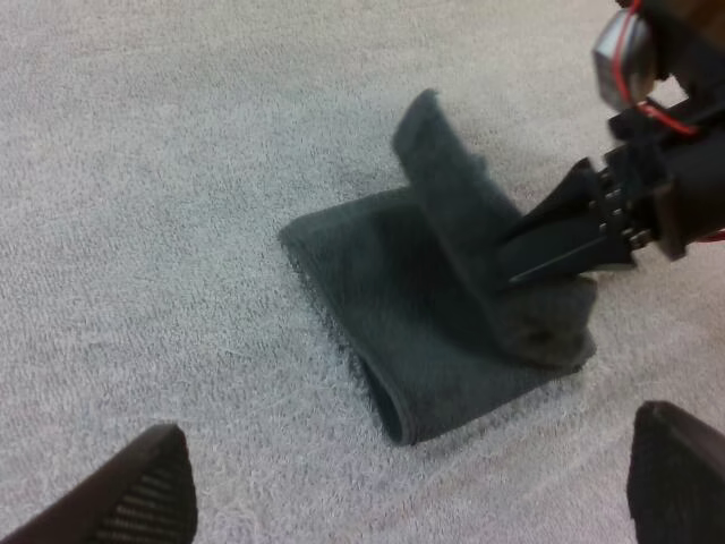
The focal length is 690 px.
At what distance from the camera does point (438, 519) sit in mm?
349

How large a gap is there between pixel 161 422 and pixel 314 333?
90mm

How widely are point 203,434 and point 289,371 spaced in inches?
2.12

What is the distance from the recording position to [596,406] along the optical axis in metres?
0.420

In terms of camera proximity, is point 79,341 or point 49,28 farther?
point 49,28

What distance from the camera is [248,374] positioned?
34.5cm

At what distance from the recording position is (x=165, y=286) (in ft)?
1.149

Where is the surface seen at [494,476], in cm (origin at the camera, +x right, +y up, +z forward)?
(6.3, -10.4, 37.3)

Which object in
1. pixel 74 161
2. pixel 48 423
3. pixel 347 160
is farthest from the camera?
pixel 347 160

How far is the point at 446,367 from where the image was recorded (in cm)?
38.1

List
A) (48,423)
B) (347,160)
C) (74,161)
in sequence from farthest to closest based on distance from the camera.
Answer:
(347,160) → (74,161) → (48,423)

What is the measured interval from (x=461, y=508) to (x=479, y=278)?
0.390 ft

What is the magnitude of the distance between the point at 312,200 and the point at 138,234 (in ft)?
0.334

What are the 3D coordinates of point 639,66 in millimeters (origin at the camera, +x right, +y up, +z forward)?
(115, 96, 306)

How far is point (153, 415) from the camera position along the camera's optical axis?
32.0cm

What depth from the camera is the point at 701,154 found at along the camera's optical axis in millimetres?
276

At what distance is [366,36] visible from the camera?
49.0 centimetres

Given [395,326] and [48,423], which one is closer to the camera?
[48,423]

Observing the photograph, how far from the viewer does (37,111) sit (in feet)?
1.204

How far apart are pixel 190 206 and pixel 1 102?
109mm

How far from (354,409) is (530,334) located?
0.348 feet

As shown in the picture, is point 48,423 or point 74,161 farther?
point 74,161

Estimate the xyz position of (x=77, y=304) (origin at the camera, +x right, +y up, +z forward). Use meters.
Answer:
(-0.142, -0.010, 0.329)
